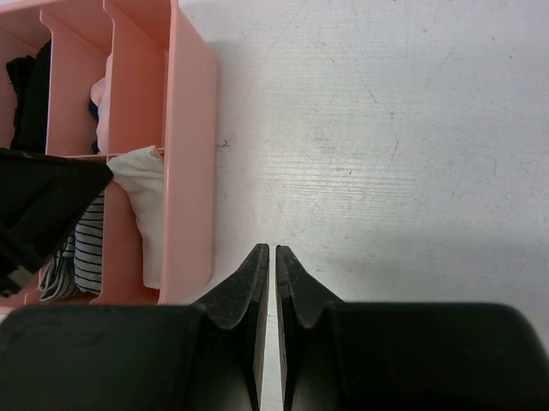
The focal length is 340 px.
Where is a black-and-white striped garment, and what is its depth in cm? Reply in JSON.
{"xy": [88, 231], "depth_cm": 25.6}
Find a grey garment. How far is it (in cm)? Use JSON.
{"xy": [57, 284], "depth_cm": 25.4}
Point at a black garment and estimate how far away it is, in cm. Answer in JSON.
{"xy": [31, 87], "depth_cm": 28.0}
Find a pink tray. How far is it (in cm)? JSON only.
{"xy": [172, 49], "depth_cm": 21.4}
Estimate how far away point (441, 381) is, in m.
0.029
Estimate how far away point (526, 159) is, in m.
0.229
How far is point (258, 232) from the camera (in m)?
0.281
